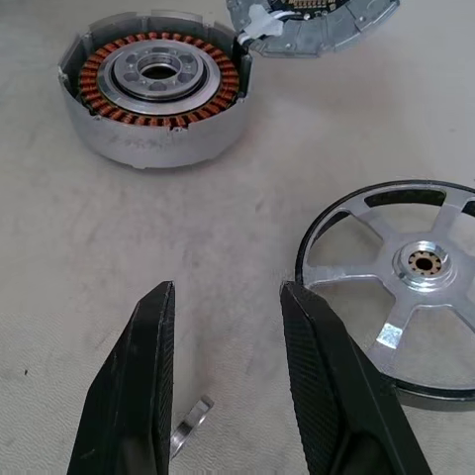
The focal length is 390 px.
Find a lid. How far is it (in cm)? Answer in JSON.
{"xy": [279, 29], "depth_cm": 17.6}
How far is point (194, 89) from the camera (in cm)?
17.3
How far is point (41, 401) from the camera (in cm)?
12.1
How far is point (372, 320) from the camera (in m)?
0.137
